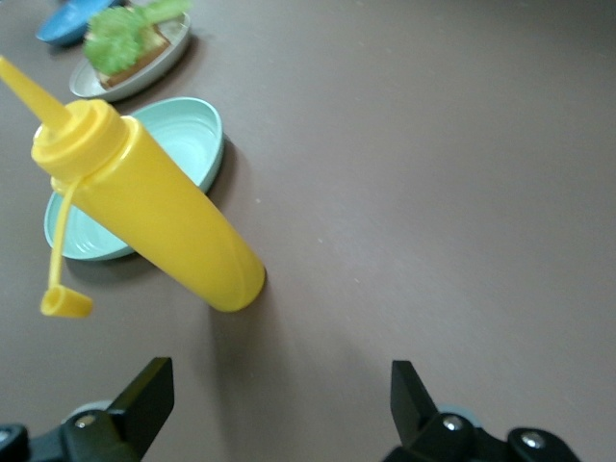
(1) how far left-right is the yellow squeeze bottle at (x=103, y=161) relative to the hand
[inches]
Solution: Just about 3 inches left.
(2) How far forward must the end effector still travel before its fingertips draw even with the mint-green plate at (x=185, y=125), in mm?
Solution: About 256 millimeters.
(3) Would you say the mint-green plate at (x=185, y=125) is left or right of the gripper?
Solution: I'm going with left.
